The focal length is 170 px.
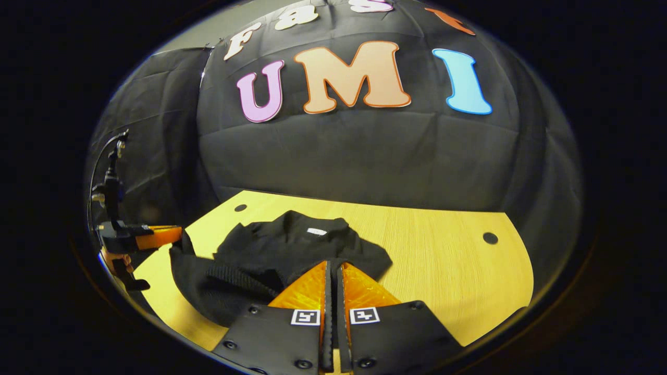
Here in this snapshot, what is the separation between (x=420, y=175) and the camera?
47.9cm

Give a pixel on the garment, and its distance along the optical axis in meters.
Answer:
[292, 247], 0.355 meters

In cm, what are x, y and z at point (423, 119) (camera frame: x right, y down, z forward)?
(27.7, -27.9, 38.6)

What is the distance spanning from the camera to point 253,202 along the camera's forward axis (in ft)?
2.00

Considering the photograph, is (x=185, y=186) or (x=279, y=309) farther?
(x=185, y=186)

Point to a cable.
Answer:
[113, 138]

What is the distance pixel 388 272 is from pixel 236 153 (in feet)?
2.67

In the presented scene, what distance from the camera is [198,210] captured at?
36.10 inches

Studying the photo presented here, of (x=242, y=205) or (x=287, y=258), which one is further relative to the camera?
(x=242, y=205)

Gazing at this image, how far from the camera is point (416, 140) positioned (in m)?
0.43

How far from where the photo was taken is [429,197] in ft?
1.64

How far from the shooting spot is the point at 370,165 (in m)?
0.53

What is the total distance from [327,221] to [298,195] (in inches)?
11.77

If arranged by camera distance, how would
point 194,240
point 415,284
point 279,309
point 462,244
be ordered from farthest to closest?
point 194,240 > point 462,244 > point 415,284 > point 279,309

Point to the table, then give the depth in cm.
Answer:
(443, 260), 27.7 cm

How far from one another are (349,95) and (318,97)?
0.10 m

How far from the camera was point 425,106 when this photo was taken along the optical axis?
363 millimetres

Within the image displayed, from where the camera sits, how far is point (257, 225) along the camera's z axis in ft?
1.44

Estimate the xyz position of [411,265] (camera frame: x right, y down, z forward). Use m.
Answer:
(0.162, 0.136, 0.288)

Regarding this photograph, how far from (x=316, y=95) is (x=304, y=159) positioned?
0.27 m
